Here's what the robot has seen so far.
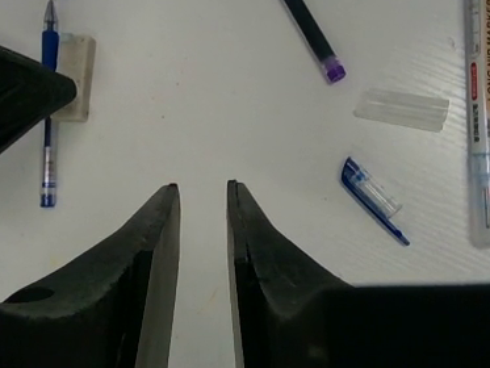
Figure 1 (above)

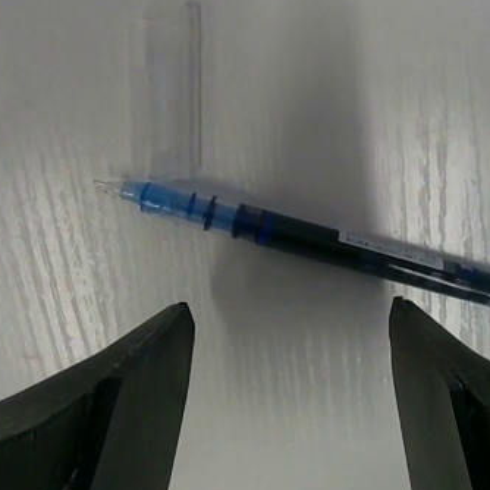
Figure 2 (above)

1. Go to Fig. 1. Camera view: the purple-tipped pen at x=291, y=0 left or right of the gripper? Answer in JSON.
{"result": "right"}
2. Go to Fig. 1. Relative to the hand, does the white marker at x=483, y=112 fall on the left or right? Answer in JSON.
{"result": "right"}
